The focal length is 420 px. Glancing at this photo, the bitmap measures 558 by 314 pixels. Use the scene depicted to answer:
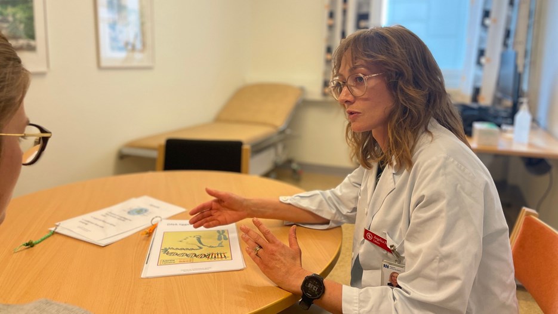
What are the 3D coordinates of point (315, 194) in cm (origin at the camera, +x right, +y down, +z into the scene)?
(12, 13, 141)

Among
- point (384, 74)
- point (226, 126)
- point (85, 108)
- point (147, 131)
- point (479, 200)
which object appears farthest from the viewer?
point (226, 126)

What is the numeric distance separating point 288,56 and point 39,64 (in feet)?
8.76

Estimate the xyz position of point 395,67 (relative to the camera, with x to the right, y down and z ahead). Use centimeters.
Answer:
(29, -23, 104)

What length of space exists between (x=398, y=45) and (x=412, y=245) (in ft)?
1.62

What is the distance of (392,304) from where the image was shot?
896 mm

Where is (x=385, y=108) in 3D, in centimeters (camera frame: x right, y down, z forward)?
(28, -13, 109)

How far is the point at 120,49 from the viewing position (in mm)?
2809

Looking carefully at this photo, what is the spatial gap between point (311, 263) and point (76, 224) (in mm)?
754

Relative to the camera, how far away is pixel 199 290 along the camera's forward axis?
0.96m

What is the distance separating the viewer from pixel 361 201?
49.3 inches

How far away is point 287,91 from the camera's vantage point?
4.11 metres

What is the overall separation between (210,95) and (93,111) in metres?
1.46

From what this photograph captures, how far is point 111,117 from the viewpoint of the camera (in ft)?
9.16

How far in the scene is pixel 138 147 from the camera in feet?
9.32

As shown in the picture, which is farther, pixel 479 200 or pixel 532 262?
pixel 532 262

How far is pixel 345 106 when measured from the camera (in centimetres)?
119

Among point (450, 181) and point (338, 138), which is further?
point (338, 138)

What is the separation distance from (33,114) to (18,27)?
0.45m

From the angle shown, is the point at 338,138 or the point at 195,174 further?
the point at 338,138

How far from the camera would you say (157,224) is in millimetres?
1312

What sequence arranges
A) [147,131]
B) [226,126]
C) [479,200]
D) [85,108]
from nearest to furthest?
1. [479,200]
2. [85,108]
3. [147,131]
4. [226,126]

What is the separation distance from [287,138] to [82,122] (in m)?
2.44
